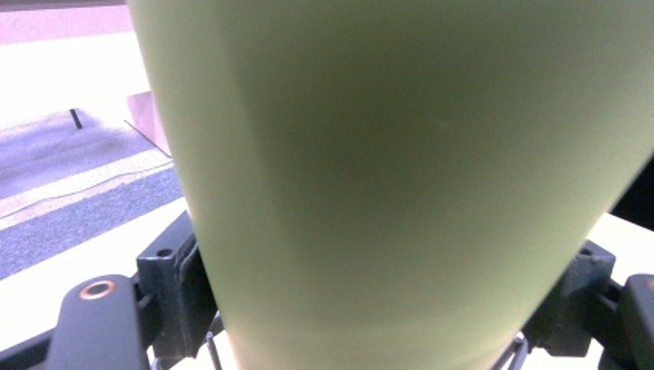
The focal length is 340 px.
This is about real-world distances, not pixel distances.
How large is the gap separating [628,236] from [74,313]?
437 millimetres

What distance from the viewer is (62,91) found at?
1.19 meters

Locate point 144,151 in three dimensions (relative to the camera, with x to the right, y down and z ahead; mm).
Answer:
(-869, -159, 1584)

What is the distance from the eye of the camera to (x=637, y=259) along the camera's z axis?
305 millimetres

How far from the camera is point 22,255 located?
1.06 m

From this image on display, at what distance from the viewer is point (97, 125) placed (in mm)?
1779

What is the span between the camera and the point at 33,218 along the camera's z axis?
1.19 m

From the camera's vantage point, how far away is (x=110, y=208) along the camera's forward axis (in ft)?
4.08

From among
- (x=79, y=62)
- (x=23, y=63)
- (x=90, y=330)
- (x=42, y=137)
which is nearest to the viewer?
(x=90, y=330)

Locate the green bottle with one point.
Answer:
(386, 168)

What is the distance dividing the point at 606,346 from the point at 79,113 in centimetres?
236.6

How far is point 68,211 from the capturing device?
1225mm

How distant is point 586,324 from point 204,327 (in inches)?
3.31

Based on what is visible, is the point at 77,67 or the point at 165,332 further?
the point at 77,67

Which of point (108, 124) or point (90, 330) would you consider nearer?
point (90, 330)

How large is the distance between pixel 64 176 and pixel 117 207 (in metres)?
0.37

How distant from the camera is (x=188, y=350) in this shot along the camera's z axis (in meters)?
0.07

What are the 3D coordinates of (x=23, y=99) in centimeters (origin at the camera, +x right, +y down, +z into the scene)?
(-102.8, -29.2, 112.7)
